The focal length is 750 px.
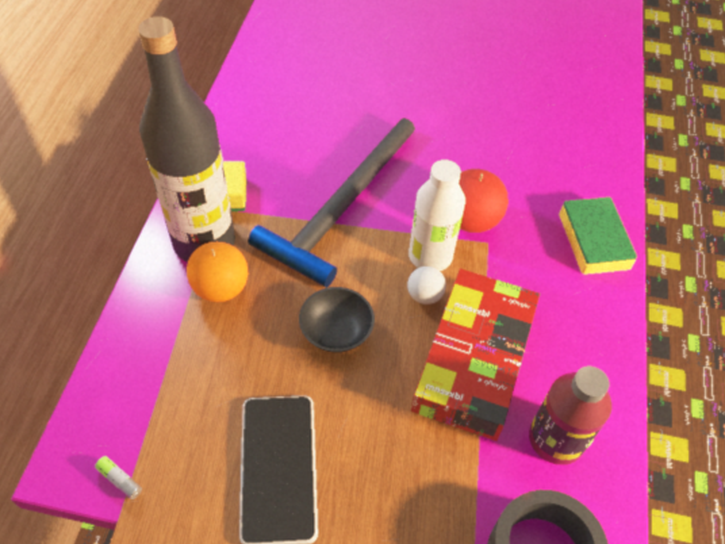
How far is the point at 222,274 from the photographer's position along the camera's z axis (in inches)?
31.74

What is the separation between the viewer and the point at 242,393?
30.96 inches

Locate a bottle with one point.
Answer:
(437, 218)

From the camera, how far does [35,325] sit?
1080 millimetres

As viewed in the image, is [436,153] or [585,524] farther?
[436,153]

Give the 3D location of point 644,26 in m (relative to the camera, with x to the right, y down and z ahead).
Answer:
(0.864, -0.752, 2.308)

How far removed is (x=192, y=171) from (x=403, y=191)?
302 millimetres

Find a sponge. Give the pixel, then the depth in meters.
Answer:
(597,236), 0.893 meters

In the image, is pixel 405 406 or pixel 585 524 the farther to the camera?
pixel 405 406

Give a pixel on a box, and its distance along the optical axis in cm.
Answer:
(476, 355), 77.9 cm

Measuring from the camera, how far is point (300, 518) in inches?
27.72

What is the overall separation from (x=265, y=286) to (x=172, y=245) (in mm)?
122

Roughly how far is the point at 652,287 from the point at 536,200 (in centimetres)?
91.0

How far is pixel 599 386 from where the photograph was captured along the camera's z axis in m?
0.67

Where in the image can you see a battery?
(118, 478)

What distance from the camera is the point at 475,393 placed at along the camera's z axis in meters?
0.75

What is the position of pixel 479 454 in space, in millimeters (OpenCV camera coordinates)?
(118, 184, 757)

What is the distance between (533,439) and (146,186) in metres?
0.91

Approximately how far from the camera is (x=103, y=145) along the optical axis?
3.885 ft

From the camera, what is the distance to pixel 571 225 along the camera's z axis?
2.976ft
